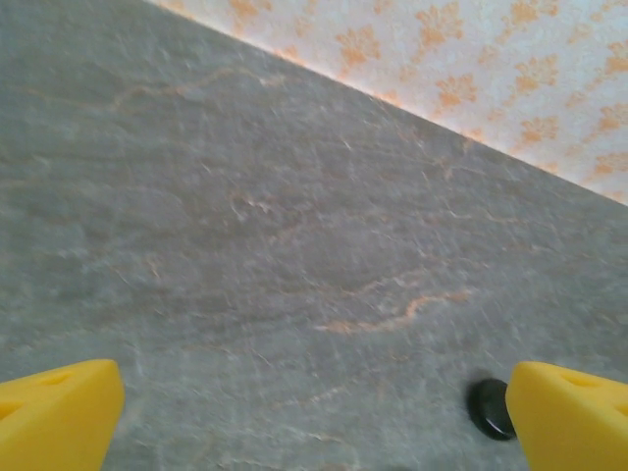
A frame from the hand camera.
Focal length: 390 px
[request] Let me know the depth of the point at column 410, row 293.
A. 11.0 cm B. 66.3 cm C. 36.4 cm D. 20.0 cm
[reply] C.
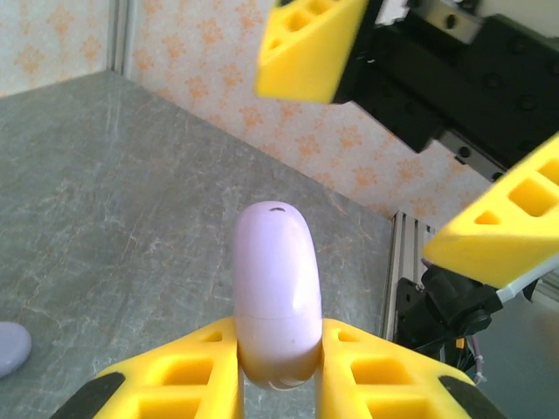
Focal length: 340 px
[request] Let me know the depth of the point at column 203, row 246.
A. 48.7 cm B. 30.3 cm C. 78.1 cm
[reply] A.
